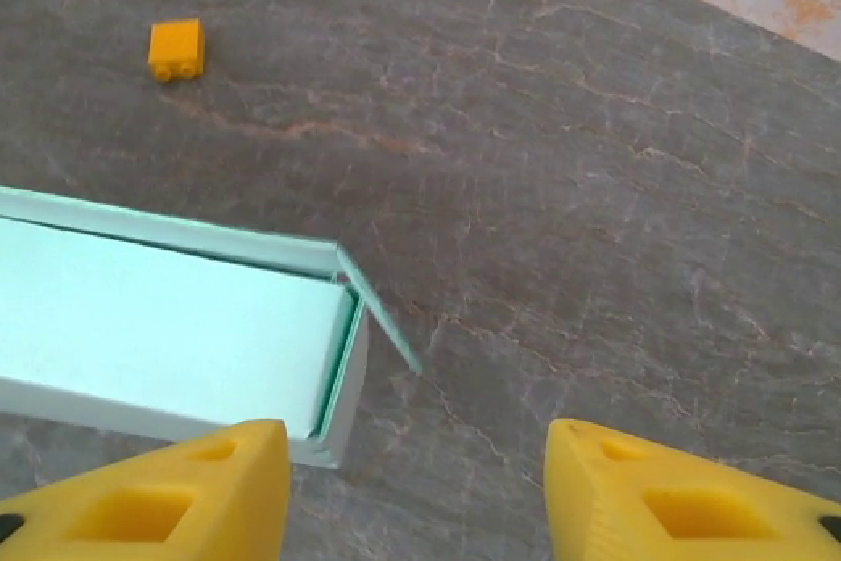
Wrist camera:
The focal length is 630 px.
<question>Would a move to the left bring the gripper in line with the small orange block at column 178, row 41?</question>
<answer>yes</answer>
<question>Give me the range from the camera to the small orange block at column 178, row 41.</question>
<answer>About 42.2 centimeters from the camera.</answer>
